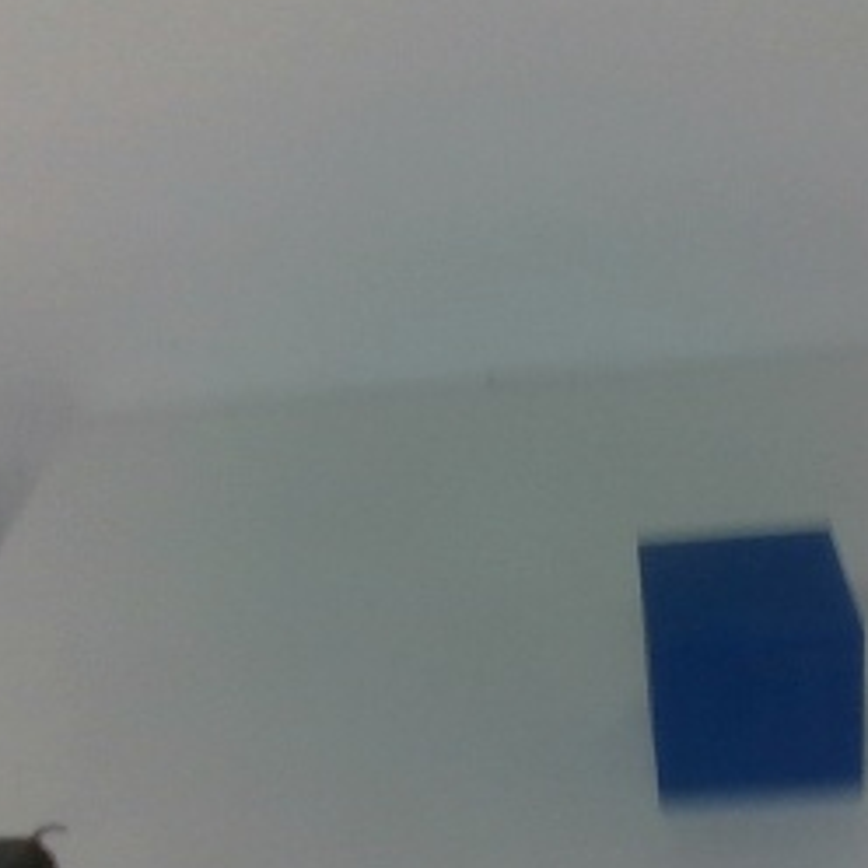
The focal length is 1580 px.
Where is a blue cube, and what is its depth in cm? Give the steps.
Position in the image: (747, 659)
Endpoints: (746, 529), (767, 794)
Size in the image = sqrt((767 - 746)^2 + (794 - 529)^2) = 266 px
Actual size ≈ 6.7 cm
Depth = focal length * actual size / size in the image = 1580 * 6.7 / 266 = 39.8 cm
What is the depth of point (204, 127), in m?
0.589
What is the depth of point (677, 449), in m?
0.570
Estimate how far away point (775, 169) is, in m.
0.591
